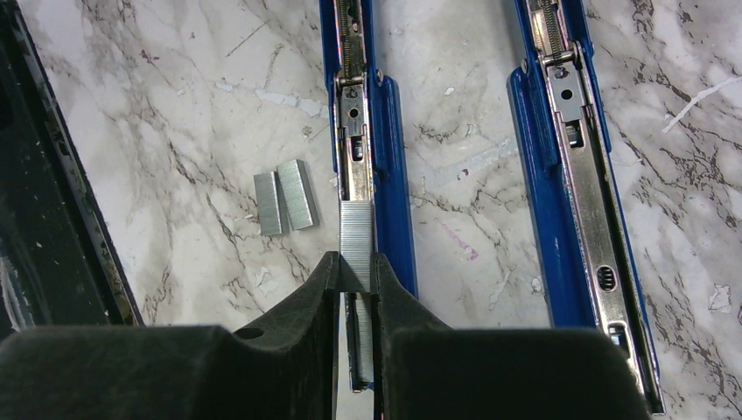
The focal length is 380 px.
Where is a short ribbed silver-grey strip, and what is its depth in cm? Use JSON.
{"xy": [292, 171], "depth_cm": 19.5}
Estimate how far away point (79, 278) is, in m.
0.243
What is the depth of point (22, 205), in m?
0.255
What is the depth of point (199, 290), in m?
0.218
